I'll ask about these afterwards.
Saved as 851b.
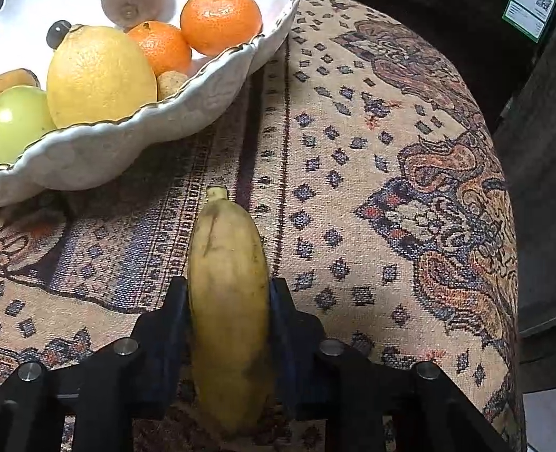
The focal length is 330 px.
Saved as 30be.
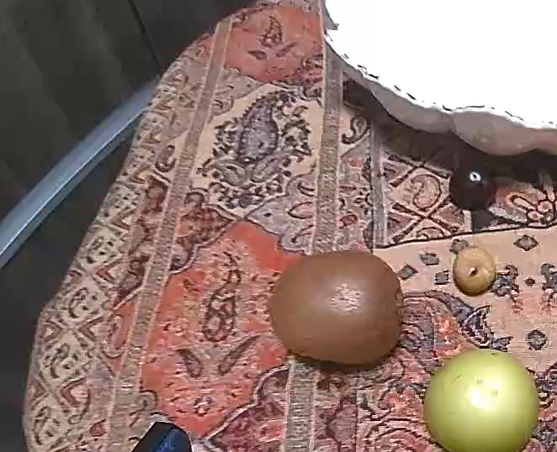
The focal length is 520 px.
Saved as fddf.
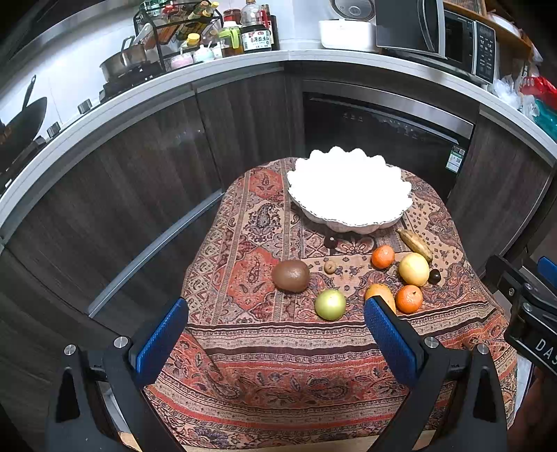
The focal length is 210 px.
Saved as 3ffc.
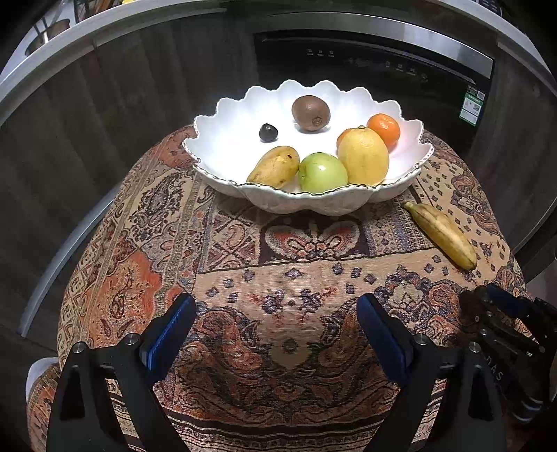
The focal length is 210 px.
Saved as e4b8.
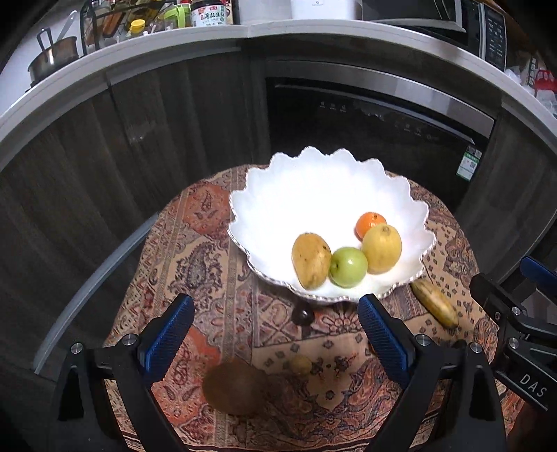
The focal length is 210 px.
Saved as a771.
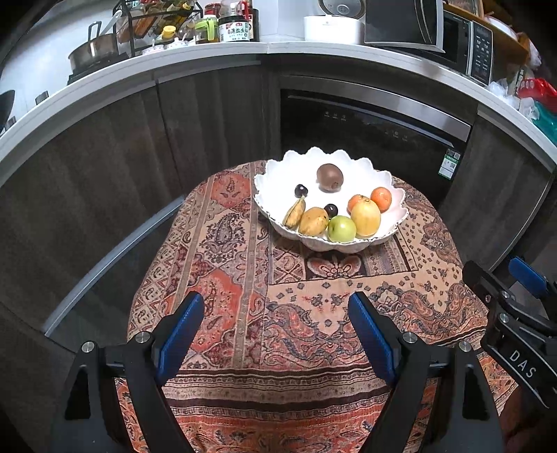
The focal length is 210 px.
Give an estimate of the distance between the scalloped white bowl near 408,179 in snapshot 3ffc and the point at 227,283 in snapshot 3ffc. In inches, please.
Roughly 6.8 inches.
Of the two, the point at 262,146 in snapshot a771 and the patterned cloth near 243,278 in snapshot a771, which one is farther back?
The point at 262,146 in snapshot a771 is more distant.
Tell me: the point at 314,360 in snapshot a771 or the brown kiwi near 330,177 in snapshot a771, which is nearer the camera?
the point at 314,360 in snapshot a771
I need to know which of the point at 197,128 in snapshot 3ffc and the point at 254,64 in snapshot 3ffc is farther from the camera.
It would be the point at 254,64 in snapshot 3ffc.
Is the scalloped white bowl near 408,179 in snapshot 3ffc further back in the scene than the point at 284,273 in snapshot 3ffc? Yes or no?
no
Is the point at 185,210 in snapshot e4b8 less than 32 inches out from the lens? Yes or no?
yes
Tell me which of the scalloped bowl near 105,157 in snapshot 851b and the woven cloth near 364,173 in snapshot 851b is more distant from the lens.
The woven cloth is the farther one.
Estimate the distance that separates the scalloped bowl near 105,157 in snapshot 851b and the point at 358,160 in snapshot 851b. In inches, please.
Around 4.9 inches, point to point.
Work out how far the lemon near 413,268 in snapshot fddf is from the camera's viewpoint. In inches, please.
Roughly 12.1 inches from the viewpoint.
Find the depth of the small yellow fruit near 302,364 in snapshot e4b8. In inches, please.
That's 7.4 inches.
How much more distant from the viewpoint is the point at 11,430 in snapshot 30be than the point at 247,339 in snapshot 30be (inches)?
11.7 inches more distance.
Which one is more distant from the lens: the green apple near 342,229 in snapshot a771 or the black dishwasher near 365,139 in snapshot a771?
The black dishwasher lies farther out.
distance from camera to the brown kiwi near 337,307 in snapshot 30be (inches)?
About 8.6 inches.
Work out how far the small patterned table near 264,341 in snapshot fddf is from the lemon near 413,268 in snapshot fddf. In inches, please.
About 10.8 inches apart.
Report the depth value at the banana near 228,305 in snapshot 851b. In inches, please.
About 4.1 inches from the camera.
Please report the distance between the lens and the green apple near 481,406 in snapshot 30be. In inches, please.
Roughly 7.0 inches.
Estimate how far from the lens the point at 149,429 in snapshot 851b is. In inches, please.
Roughly 4.0 inches.
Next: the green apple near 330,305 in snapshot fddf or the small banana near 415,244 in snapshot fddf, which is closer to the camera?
The green apple is closer.
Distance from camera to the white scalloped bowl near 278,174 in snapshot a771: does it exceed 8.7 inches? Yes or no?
yes
